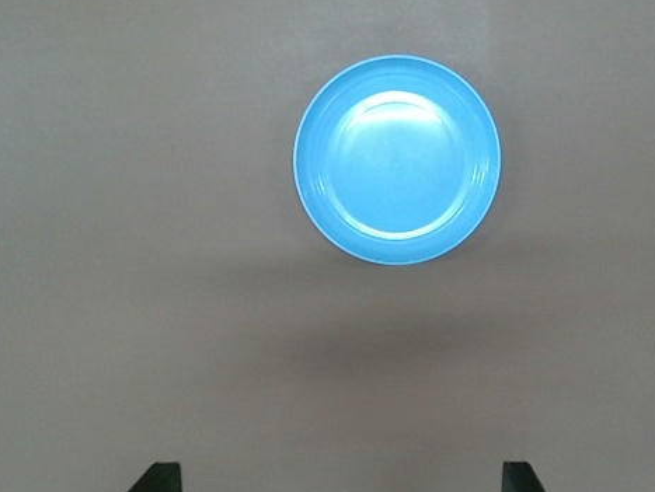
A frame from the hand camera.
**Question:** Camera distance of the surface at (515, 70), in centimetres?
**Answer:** 51.4 cm

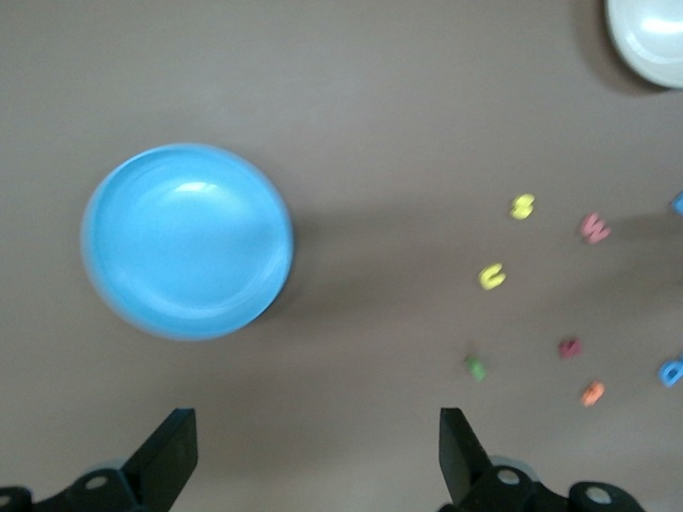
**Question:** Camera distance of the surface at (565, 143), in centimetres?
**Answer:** 47.1 cm

